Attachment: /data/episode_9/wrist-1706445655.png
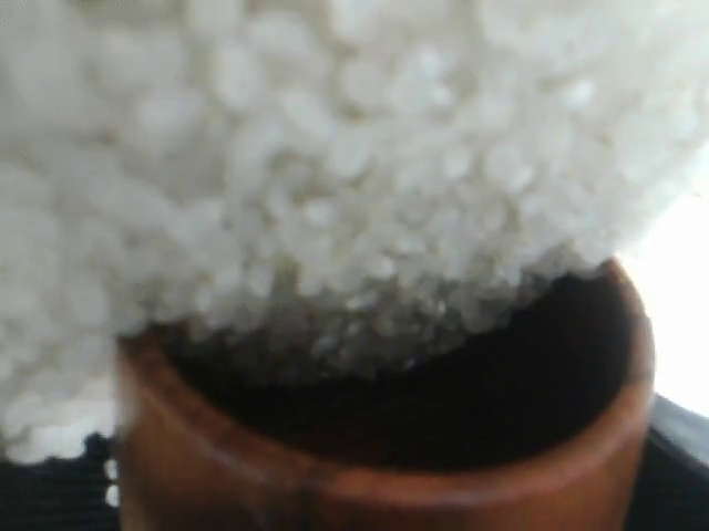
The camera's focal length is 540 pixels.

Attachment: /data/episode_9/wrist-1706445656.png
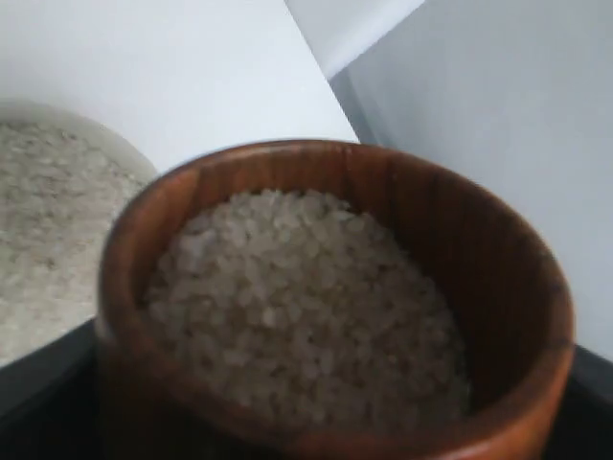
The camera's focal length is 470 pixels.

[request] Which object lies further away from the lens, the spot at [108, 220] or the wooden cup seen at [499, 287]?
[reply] the spot at [108, 220]
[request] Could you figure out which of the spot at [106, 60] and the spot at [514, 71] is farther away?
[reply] the spot at [514, 71]
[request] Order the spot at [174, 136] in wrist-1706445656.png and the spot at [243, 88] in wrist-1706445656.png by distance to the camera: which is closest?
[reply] the spot at [174, 136] in wrist-1706445656.png
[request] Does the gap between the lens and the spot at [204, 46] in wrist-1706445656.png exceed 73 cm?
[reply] no
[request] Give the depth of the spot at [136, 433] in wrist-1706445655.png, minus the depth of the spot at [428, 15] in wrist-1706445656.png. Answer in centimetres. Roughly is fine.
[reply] -32 cm
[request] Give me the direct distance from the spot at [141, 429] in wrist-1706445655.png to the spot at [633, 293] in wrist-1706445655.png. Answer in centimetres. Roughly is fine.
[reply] ~7 cm
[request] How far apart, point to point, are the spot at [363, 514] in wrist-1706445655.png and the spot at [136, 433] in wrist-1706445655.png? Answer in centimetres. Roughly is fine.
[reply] ~3 cm
